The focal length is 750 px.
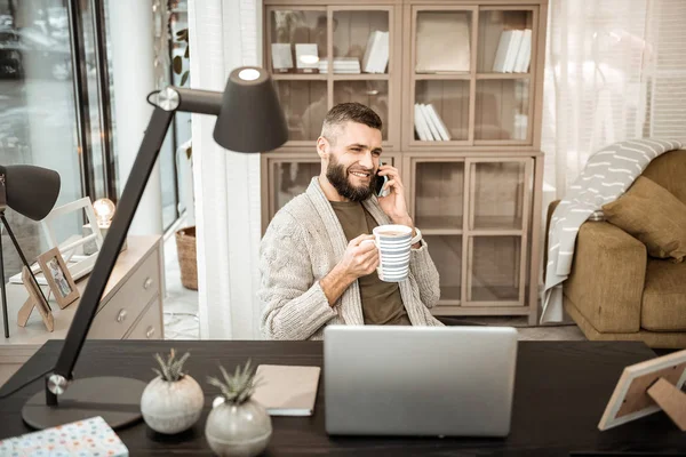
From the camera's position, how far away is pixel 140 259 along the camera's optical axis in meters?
2.67

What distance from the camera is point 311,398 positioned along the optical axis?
1.41 metres

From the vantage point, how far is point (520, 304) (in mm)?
3814

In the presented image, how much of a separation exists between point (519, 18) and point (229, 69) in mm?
1408

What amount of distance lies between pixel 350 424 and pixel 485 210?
2644mm

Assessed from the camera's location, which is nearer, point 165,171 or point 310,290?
point 310,290

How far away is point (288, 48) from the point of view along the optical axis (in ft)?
11.8

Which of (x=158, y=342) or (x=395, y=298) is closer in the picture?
(x=158, y=342)

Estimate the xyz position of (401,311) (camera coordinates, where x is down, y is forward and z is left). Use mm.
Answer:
(234, 2127, -167)

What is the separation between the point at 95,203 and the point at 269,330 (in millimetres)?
1192

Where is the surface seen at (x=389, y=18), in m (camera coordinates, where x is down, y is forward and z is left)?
(-0.99, 3.55, -0.22)

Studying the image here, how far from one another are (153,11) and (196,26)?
1239mm

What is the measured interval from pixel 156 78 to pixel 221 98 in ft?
10.1

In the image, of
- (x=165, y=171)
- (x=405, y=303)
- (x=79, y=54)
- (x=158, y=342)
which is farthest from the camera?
(x=165, y=171)

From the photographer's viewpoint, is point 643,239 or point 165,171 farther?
point 165,171

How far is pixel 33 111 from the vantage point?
293cm

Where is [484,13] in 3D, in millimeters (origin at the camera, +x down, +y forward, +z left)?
(-1028, 3586, -673)

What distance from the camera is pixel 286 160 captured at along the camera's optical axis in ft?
12.0

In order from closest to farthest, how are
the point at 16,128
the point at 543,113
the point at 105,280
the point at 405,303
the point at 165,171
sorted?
the point at 105,280, the point at 405,303, the point at 16,128, the point at 543,113, the point at 165,171

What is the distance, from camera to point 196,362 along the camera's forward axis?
159 cm

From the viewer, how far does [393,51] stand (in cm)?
358

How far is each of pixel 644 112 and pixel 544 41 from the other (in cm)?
94

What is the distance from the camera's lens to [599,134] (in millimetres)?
4172
